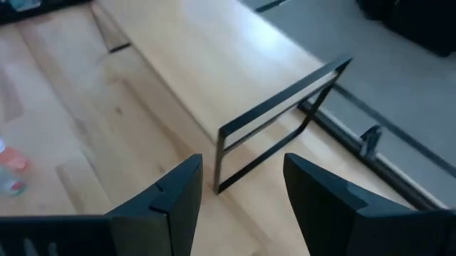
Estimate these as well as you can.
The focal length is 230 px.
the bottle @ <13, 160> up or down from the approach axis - Down.
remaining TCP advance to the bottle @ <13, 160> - 20.1 cm.
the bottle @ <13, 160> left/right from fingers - Left 32.4 cm.
